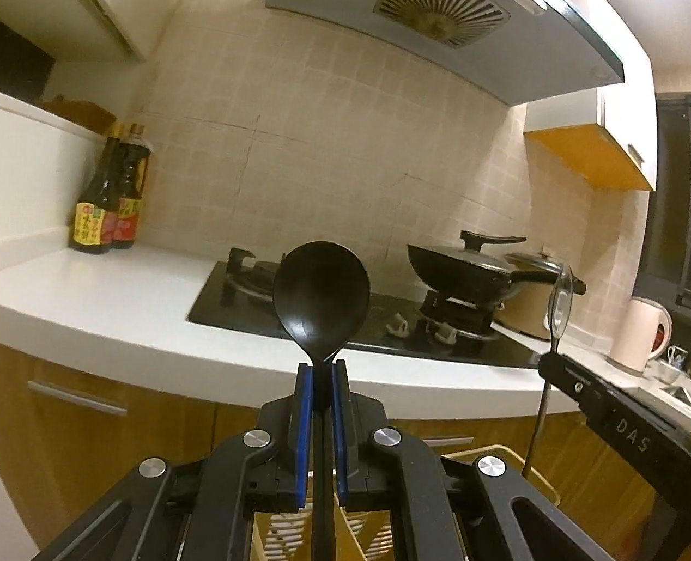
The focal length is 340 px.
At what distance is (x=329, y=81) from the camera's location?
0.826m

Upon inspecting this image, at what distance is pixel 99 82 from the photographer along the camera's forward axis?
0.617 metres

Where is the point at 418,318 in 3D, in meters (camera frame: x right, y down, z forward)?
(0.158, 0.082, 0.706)

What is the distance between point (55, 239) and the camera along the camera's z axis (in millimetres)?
467

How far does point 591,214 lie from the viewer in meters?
1.214

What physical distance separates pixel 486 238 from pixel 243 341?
25.02 inches

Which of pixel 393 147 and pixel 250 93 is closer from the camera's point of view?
pixel 250 93

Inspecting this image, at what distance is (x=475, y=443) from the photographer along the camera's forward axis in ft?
1.539

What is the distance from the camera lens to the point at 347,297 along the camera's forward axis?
13.2 cm

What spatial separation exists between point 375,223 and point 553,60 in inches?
28.82

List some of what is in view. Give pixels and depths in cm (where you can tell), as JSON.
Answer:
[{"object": "range hood", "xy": [432, 11]}, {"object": "white kettle", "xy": [642, 333]}, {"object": "black gas hob", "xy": [378, 322]}, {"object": "white counter", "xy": [116, 305], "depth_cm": 35.1}, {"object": "black plastic spoon", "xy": [320, 288], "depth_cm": 13.2}]

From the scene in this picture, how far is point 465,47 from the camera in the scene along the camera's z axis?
769 mm

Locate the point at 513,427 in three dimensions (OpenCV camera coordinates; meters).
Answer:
(0.298, 0.253, 0.493)

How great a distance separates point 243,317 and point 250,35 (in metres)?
0.806

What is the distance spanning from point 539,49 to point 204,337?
1.003m

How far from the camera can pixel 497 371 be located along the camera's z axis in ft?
1.663

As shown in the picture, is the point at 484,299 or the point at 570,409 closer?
the point at 570,409
